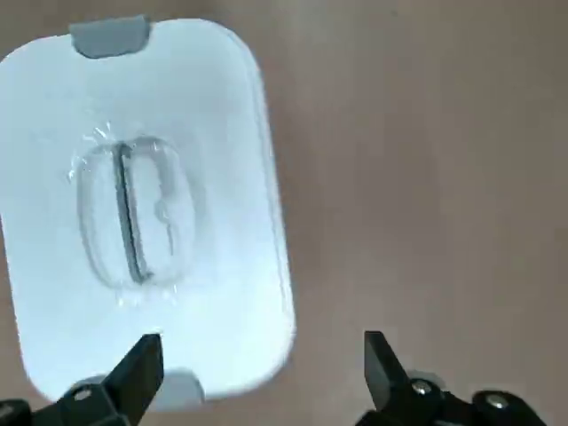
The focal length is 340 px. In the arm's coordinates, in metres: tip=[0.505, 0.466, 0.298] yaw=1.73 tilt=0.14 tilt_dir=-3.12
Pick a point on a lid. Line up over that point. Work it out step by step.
Lid: at (142, 204)
Spot straight below the gripper: (272, 284)
Error right in the image ≈ -0.107 m
Error up in the image ≈ 0.067 m
Image right, in the arm's axes = (cos(yaw), sin(yaw)) = (cos(1.73), sin(1.73)) = (-0.159, 0.987)
Image up, in the arm's axes = (-sin(yaw), cos(yaw)) = (-0.987, -0.159)
Move = error right × image right + error up × image up = -0.107 × (-0.159, 0.987) + 0.067 × (-0.987, -0.159) = (-0.049, -0.116) m
New position = tip + move = (0.505, 0.466) + (-0.049, -0.116) = (0.456, 0.350) m
Length of the move = √((-0.049)² + (-0.116)²) = 0.126 m
Lined up before the move (within 0.02 m)? 0.126 ≥ 0.02, so no
